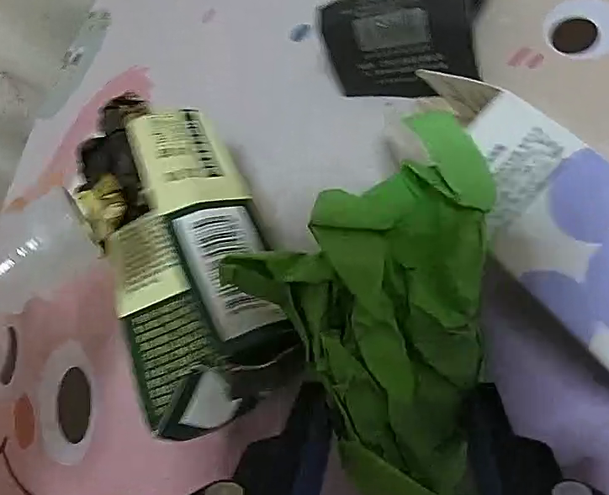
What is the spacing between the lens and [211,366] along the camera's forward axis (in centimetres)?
14.8

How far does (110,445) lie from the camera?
0.23 m

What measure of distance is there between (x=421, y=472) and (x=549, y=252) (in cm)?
5.9

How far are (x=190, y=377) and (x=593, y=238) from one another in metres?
0.12

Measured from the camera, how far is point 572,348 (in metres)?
0.13

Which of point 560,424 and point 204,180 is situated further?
point 204,180

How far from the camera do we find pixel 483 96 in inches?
5.27

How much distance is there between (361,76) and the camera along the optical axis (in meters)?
0.19

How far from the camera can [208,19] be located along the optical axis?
29.4 centimetres

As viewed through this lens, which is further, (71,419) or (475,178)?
(71,419)

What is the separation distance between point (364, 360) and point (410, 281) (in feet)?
0.07

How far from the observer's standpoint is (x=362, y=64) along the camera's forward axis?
18.3 centimetres

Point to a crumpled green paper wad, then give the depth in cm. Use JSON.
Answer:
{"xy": [404, 309], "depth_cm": 10.8}

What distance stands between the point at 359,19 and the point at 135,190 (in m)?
0.10

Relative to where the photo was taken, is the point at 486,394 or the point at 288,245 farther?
the point at 288,245

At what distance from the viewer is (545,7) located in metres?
0.16

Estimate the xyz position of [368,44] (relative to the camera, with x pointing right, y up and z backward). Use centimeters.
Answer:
(2.1, 7.3, -17.6)

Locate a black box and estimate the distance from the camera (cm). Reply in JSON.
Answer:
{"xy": [404, 33], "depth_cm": 16.5}

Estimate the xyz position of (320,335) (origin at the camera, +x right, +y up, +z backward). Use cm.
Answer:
(0.3, -1.9, -11.4)

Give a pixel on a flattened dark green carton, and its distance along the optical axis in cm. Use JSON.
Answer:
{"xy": [186, 251], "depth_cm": 14.3}
